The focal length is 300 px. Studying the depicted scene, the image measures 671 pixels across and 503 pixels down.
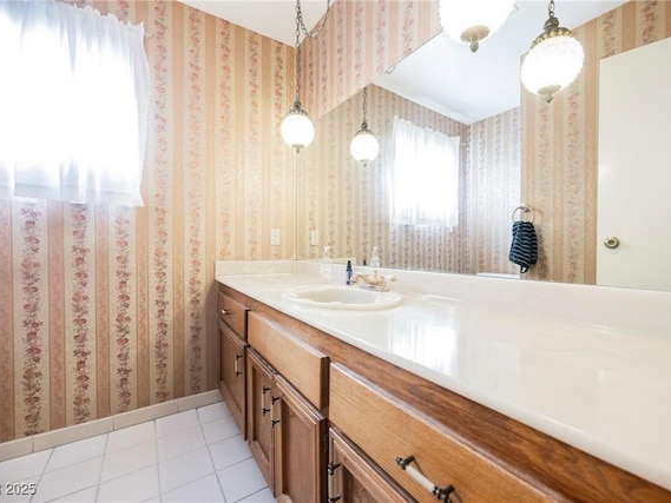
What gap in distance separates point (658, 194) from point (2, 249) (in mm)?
2414

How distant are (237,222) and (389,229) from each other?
1053 millimetres

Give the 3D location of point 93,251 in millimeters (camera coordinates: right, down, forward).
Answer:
(-1263, 0, 1633)

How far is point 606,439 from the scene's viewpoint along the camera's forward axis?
0.30 metres

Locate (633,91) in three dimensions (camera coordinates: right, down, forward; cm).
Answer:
(74, -40, 71)

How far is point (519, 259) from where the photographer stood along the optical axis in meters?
0.93

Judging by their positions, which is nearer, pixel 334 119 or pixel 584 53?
pixel 584 53

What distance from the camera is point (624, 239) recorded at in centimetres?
73

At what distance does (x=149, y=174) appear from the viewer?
1760mm

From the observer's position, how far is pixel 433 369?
18.8 inches

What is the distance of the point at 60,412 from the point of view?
5.16 feet

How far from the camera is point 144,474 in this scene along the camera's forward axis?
1339 mm

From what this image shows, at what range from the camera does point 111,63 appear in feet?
5.28

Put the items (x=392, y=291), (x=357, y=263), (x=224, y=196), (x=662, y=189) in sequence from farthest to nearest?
(x=224, y=196)
(x=357, y=263)
(x=392, y=291)
(x=662, y=189)

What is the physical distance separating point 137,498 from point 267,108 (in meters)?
2.18

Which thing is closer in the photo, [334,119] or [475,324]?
[475,324]

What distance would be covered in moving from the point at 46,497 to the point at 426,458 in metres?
1.61

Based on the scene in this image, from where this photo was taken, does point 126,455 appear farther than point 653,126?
Yes

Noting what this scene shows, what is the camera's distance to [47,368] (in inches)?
60.9

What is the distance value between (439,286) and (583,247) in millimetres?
472

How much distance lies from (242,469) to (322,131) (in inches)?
75.3

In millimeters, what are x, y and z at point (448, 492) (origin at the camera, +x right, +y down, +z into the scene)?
(169, 360, 442)

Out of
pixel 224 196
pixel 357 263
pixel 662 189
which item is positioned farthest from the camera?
pixel 224 196
